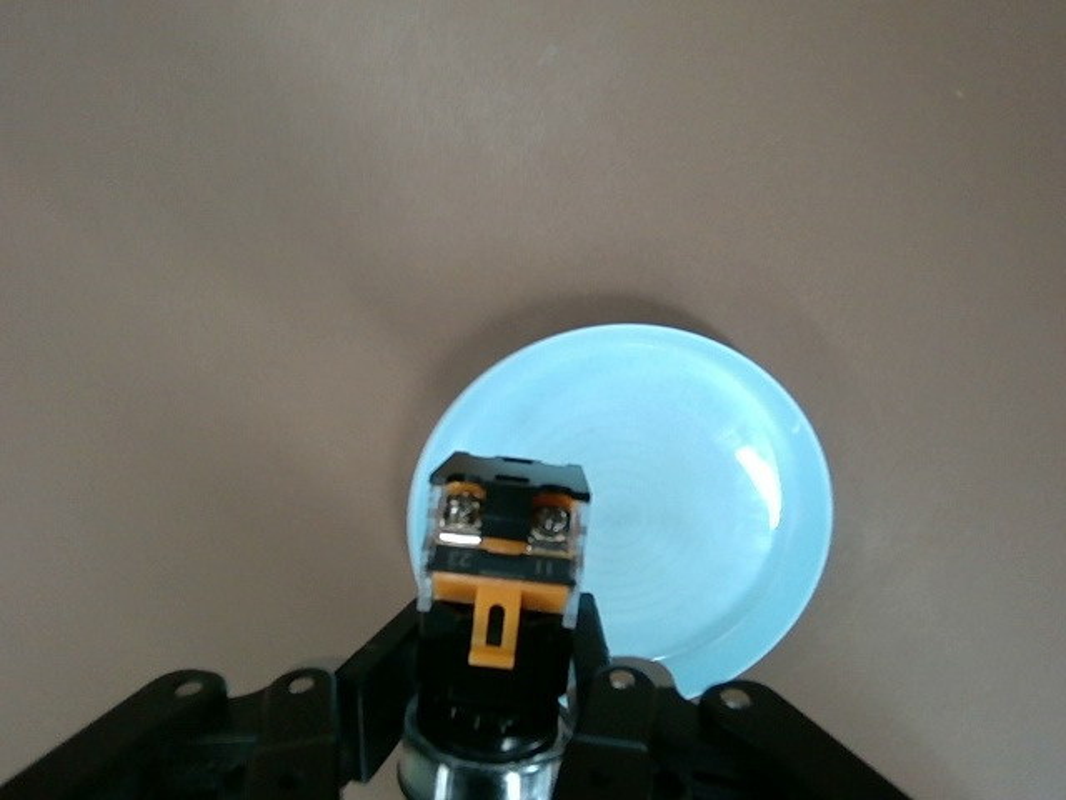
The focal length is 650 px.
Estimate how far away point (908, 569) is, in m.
0.31
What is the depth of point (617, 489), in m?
0.29
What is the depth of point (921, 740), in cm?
33.7
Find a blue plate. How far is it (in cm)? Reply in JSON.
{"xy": [702, 457], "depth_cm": 29.0}
